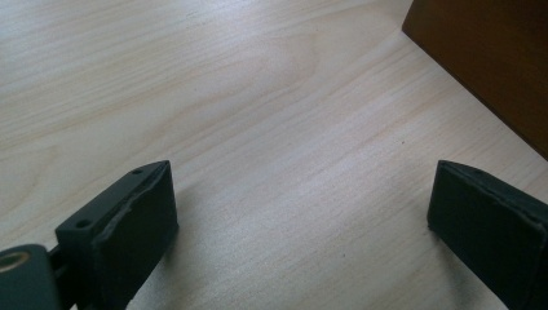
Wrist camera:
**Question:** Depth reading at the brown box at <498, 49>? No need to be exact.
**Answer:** 11 centimeters.

